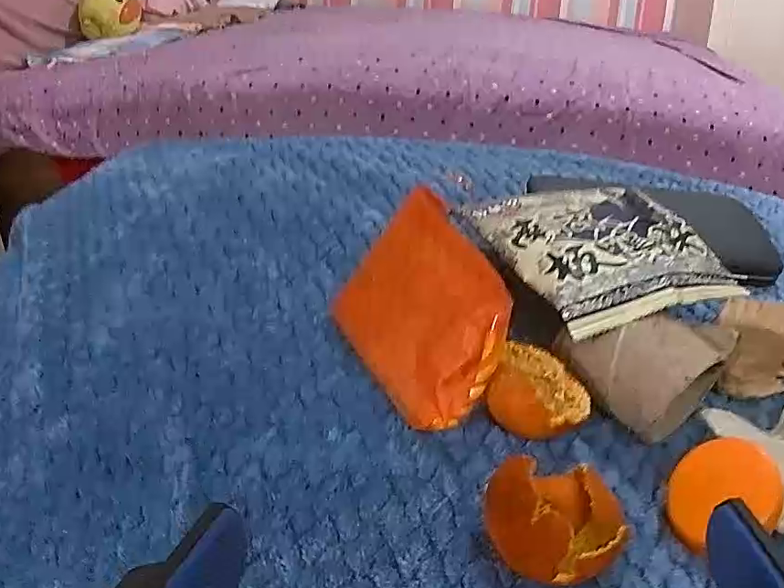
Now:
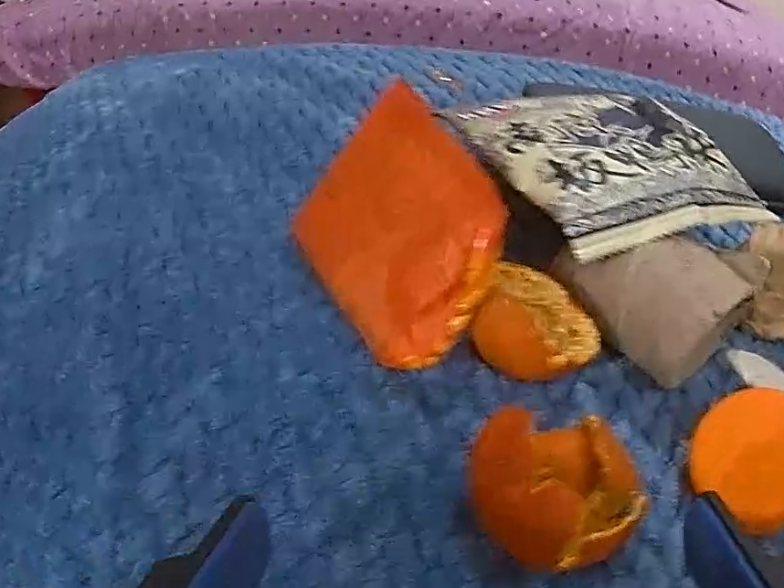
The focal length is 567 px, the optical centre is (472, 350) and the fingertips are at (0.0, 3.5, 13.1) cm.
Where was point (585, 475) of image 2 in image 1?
[579, 511]
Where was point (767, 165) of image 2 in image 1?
[746, 243]
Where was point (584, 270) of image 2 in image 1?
[578, 347]
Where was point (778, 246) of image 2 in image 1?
[744, 318]
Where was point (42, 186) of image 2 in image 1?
[98, 261]
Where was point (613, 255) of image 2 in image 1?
[602, 334]
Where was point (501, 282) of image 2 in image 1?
[509, 358]
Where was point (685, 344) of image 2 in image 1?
[661, 405]
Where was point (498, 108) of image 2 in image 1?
[505, 205]
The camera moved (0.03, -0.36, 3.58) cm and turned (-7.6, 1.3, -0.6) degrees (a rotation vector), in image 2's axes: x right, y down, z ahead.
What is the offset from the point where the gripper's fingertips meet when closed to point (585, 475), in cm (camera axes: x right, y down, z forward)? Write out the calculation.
Same point in image 1: (579, 511)
Lens distortion: too large to triangulate
Estimated depth ≈ 12.6 cm
Right of the camera ≈ 2.6 cm
Down from the camera ≈ 2.9 cm
Offset = (right, down, depth) - fingertips = (2.6, 2.9, 12.6) - (0.0, 3.5, 13.1) = (2.6, -0.6, -0.5) cm
Between the fingers? maybe
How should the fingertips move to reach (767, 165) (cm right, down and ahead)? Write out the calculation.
Same point in image 1: (746, 243)
Lens distortion: too large to triangulate
Estimated depth ≈ 26.5 cm
Right of the camera ≈ 15.9 cm
Down from the camera ≈ -10.0 cm
Offset = (right, down, depth) - fingertips = (15.9, -10.0, 26.5) - (0.0, 3.5, 13.1) = (15.9, -13.5, 13.4) cm
Between the fingers? no
